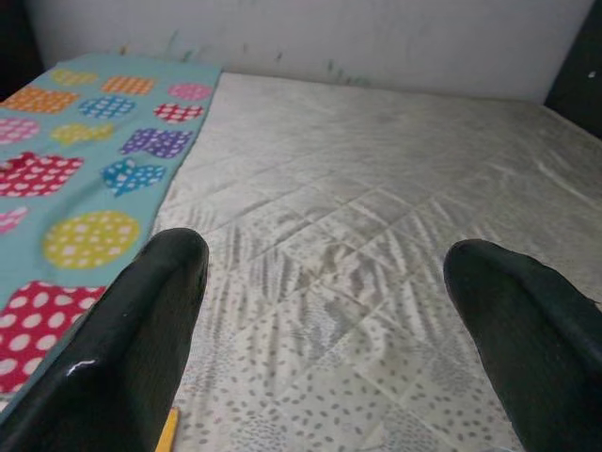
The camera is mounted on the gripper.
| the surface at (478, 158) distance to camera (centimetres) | 102 |
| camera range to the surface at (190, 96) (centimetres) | 109 |
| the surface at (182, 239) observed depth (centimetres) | 9 |
